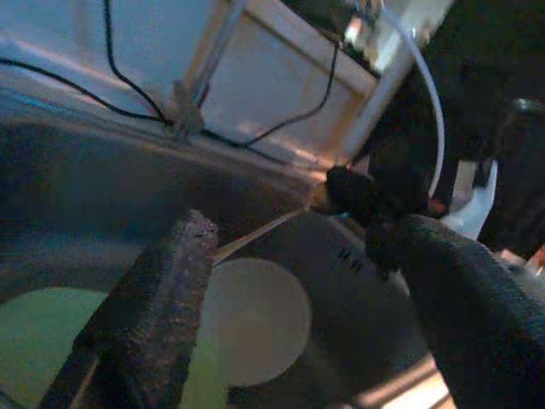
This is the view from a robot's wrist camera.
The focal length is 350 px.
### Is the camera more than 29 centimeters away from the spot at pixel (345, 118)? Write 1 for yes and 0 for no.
1

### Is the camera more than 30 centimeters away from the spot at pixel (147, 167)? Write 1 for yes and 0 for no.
1

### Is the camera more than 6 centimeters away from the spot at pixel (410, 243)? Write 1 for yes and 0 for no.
1

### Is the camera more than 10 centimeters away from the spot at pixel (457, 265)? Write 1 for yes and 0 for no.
0

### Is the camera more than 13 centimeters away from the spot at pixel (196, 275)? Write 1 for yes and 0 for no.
0

